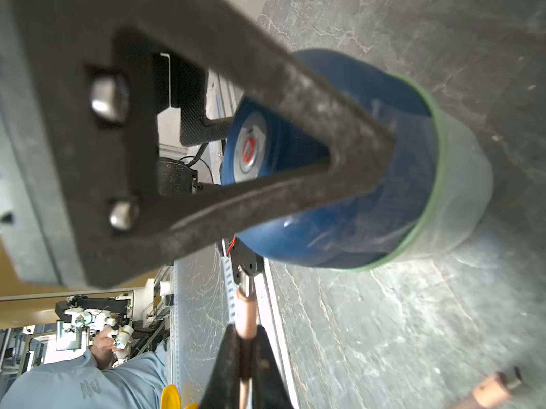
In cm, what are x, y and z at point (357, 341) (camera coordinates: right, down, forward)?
(6.0, 9.4, 17.5)

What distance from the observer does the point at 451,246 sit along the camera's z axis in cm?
13.1

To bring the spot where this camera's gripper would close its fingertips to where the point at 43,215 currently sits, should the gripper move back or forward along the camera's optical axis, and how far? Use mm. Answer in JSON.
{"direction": "back", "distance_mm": 53}

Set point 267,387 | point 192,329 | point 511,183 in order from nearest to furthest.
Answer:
1. point 267,387
2. point 511,183
3. point 192,329

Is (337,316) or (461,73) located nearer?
(461,73)

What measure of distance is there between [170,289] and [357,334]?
0.669 meters

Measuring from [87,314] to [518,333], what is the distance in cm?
103.9

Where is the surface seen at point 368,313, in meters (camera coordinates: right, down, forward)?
(0.066, 0.072, 0.170)

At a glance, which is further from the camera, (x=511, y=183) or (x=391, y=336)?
(x=391, y=336)

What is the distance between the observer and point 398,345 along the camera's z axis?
15.2 cm

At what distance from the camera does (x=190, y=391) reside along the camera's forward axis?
0.470 metres

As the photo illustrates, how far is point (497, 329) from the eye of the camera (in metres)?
0.118

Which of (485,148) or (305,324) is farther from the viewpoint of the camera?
(305,324)

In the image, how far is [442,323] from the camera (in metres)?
0.135

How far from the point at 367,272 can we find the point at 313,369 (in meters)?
0.101

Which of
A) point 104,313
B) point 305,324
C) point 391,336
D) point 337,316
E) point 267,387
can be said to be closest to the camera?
point 267,387

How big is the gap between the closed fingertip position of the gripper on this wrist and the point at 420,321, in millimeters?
107

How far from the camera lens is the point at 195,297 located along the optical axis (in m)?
0.490

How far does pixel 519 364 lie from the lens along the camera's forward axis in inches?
4.41

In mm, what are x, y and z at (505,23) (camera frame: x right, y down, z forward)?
(112, -82, 125)

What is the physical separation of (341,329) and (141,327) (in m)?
0.909

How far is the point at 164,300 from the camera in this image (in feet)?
2.126

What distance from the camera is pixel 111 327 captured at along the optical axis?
0.767 meters

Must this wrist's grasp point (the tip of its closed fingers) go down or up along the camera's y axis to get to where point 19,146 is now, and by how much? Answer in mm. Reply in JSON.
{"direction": "up", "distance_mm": 60}

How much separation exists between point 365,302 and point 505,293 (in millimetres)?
74

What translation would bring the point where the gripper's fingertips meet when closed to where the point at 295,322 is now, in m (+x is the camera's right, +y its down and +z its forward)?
(0.030, 0.058, 0.135)
